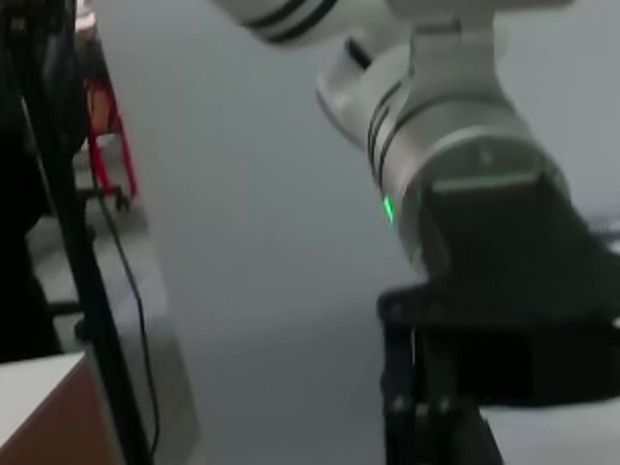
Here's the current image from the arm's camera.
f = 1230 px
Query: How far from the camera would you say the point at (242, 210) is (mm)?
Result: 851 millimetres.
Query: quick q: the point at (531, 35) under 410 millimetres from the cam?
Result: No.
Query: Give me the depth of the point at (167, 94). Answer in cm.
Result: 83.0 centimetres.
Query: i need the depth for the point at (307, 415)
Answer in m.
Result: 0.895 metres.
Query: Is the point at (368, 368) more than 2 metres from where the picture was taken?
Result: No.
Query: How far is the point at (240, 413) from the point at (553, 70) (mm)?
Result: 334 millimetres.
